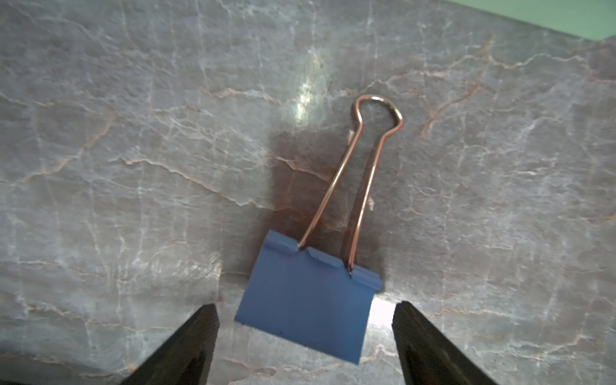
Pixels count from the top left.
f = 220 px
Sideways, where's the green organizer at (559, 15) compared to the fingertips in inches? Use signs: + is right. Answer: +3.8
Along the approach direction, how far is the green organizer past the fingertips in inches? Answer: 1.5
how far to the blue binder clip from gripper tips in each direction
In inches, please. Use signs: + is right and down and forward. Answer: +0.0, -0.5, -0.2
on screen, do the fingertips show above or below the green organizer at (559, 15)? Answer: below
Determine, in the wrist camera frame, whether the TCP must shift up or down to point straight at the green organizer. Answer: up
